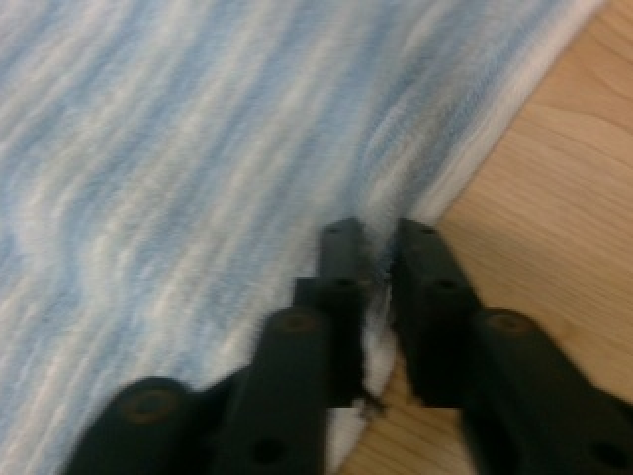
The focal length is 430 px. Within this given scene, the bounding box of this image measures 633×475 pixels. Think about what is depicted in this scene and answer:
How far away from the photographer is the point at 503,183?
0.109 metres

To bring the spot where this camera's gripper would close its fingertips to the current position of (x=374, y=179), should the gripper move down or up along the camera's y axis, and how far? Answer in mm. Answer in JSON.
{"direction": "up", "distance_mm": 19}

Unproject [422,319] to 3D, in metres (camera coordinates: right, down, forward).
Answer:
(0.018, 0.014, 0.073)

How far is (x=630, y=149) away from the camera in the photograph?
107 millimetres

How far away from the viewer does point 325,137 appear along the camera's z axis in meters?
0.096

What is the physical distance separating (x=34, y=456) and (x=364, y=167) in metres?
0.100

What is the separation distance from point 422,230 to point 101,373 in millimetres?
79

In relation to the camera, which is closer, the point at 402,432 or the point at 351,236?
the point at 351,236

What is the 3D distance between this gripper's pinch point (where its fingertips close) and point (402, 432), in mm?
47

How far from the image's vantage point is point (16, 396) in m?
0.102

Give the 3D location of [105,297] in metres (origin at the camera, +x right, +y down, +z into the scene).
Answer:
(-0.048, 0.014, 0.101)

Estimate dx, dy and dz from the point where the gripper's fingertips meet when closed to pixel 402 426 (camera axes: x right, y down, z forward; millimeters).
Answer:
(10, 44, 2)

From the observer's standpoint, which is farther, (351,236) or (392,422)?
(392,422)

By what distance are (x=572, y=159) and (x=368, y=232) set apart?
59 mm

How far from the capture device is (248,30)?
110 mm

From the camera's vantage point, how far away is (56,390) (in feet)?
0.331

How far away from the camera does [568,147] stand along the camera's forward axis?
10.8 cm

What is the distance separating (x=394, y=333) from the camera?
96 millimetres

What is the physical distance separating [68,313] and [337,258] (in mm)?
65

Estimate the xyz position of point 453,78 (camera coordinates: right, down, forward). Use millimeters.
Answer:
(30, -35, 92)

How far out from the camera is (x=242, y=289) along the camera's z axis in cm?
9.9

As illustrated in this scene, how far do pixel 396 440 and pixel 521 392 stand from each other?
0.071 meters

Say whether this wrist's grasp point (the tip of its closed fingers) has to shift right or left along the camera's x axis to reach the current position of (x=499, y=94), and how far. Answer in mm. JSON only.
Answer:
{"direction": "right", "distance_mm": 26}
